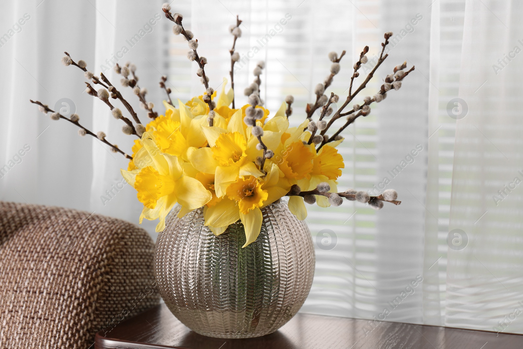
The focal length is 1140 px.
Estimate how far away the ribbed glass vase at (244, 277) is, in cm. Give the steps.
Endpoints: (154, 268), (314, 268)
True span ≈ 16.5 cm
Span in the image = 314 - 154 = 160 px
Distance from the camera = focal length * true span / span in the image = 1140 * 16.5 / 160 = 117.6 cm
